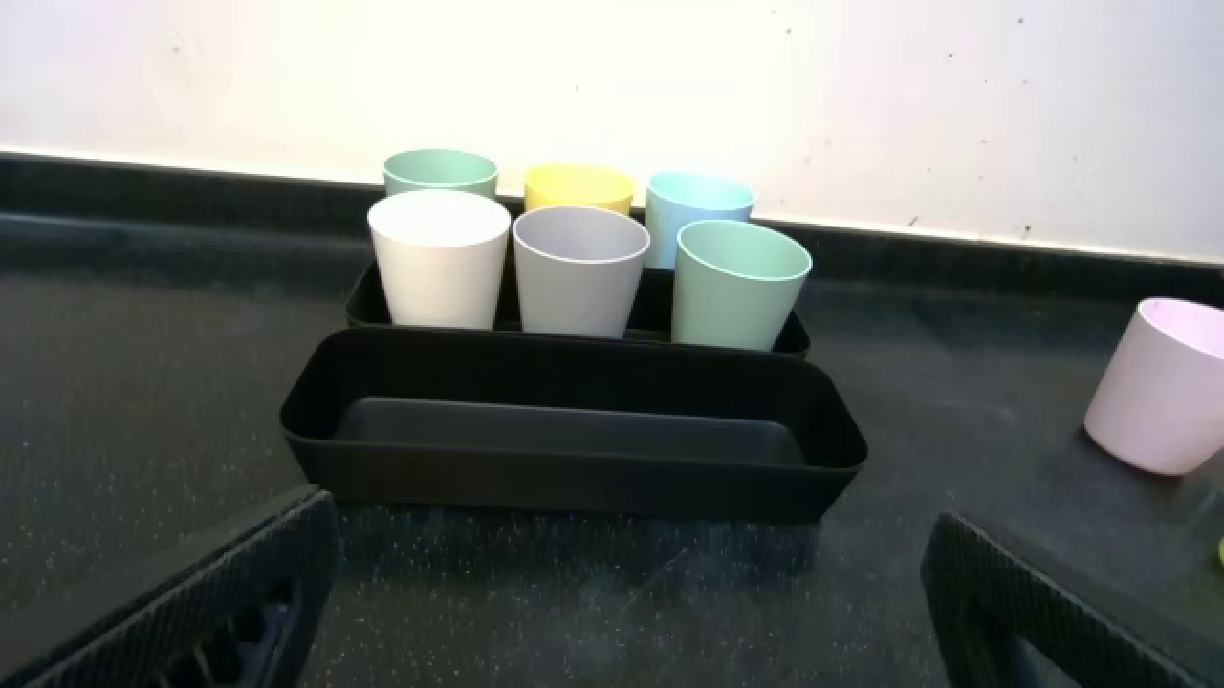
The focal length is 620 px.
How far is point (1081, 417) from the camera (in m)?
0.392
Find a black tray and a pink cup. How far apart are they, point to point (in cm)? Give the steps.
Black tray: pixel (570, 425), depth ≈ 33.6 cm
Pink cup: pixel (1163, 385), depth ≈ 34.9 cm
Offset across the image ≈ 33.7 cm
Depth offset = 34.9 - 33.6 = 1.3 cm
Total distance = √(offset across the image² + depth offset²) = √(33.7² + 1.3²) = 33.7 cm
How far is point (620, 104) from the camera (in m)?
0.432
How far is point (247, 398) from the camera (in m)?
0.328
